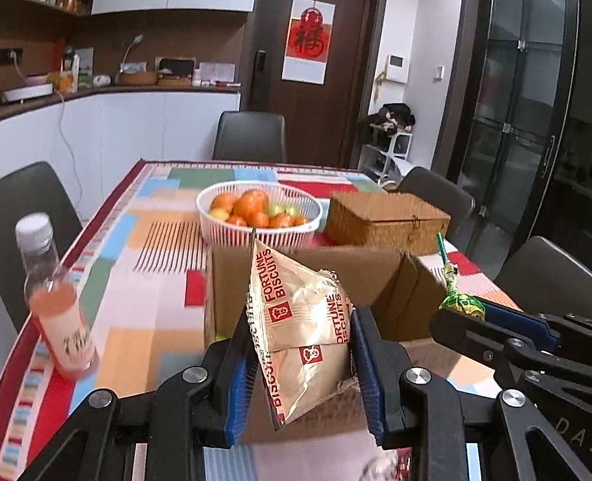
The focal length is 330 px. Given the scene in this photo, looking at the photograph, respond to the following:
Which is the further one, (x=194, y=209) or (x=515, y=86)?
(x=515, y=86)

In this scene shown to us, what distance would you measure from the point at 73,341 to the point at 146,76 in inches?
75.83

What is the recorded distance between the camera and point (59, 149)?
117.5 centimetres

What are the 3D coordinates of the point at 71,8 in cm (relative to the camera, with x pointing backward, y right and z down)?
(-121.4, -137.4, -138.0)

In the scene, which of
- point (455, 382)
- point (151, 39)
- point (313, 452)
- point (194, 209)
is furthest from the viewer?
point (151, 39)

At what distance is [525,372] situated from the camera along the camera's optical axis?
0.090m

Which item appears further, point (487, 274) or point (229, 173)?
point (487, 274)

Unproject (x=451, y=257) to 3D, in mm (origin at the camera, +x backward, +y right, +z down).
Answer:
(-707, 367, 42)

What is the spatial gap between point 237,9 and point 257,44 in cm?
54.8

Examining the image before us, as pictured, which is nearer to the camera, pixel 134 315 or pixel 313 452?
pixel 313 452

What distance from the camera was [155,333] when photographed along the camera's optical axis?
401mm

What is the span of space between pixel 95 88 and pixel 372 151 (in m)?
1.985

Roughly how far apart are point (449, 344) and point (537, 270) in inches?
27.32

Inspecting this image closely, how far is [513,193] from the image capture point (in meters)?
1.438

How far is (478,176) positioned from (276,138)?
1.224m

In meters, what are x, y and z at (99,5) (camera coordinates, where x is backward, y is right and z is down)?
(-1.281, -1.188, -1.389)

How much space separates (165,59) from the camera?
178.1 centimetres

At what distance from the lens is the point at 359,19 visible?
209.5cm

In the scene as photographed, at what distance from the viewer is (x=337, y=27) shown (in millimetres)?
2105

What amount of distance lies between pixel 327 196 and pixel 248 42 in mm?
1566

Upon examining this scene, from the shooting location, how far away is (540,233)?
1.332m

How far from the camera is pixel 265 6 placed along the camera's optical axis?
6.318 ft

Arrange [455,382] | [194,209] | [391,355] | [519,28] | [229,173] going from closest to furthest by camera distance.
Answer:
[391,355] → [455,382] → [194,209] → [229,173] → [519,28]
